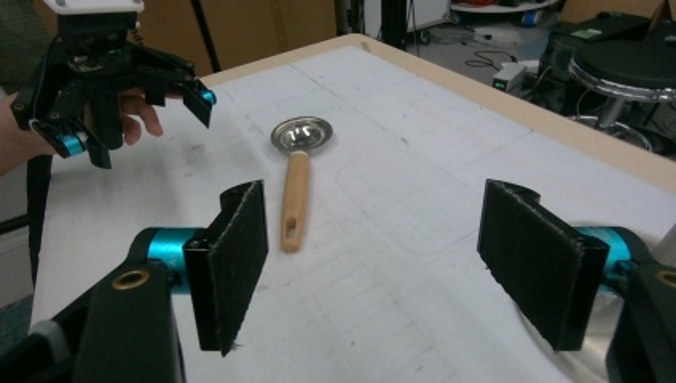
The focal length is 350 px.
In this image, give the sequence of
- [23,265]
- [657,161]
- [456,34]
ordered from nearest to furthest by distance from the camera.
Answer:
[657,161] → [23,265] → [456,34]

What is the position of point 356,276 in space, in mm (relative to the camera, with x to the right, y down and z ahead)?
(14, 67, 270)

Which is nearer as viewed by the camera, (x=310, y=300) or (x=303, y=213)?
(x=310, y=300)

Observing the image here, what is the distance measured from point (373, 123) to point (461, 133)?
106 millimetres

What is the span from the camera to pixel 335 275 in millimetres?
272

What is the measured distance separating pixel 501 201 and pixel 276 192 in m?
0.28

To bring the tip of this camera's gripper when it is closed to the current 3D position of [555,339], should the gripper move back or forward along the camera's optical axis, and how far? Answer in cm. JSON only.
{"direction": "back", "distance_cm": 4.0}

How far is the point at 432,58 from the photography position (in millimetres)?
2255

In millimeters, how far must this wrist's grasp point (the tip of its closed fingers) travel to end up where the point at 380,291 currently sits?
162

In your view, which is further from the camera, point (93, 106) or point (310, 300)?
point (93, 106)

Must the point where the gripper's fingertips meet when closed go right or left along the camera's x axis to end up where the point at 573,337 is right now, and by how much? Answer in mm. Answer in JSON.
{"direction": "right", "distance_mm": 40}

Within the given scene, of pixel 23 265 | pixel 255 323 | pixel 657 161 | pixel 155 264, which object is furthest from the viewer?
pixel 23 265

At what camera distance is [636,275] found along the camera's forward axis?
0.06 m

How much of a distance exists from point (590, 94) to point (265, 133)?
1.49 metres

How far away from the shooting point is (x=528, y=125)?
1.329 feet

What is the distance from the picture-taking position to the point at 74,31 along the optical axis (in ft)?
0.87

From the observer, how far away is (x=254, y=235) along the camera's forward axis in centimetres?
9.4

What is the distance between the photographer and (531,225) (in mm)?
80

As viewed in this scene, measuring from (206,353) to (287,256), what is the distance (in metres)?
0.09

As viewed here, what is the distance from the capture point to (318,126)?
425mm

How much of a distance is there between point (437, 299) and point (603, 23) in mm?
1769

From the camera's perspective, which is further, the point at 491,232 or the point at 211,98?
the point at 211,98

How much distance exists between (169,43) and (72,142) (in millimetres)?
1775

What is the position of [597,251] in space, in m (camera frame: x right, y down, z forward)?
(0.049, 0.011, 0.065)

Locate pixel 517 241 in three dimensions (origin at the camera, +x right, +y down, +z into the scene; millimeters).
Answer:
(45, 13, 87)

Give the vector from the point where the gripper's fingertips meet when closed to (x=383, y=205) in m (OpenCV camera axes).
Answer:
(0.034, 0.007, 0.214)

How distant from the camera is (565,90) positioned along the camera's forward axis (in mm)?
1469
